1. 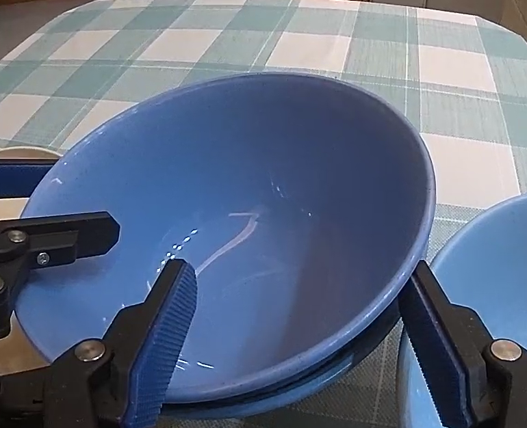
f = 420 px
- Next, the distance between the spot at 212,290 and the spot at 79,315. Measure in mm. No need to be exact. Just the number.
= 68
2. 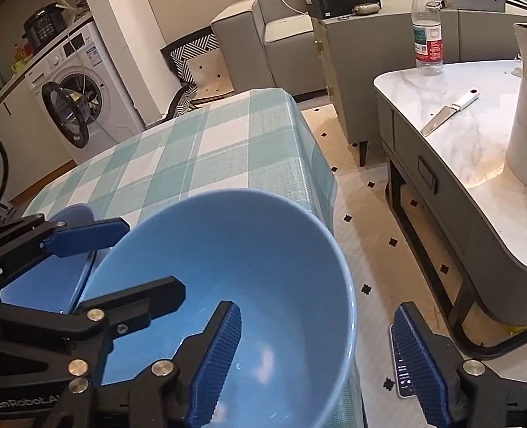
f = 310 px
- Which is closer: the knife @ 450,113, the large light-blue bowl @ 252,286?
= large light-blue bowl
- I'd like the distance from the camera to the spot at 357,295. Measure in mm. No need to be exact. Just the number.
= 663
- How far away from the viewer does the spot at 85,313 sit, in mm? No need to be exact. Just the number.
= 104
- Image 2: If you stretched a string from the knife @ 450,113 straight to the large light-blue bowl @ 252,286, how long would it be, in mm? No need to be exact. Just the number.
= 477
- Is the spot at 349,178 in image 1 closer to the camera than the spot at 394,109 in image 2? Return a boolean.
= True
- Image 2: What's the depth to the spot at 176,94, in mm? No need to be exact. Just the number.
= 1921
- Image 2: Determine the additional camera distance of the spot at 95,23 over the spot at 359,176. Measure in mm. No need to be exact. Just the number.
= 322
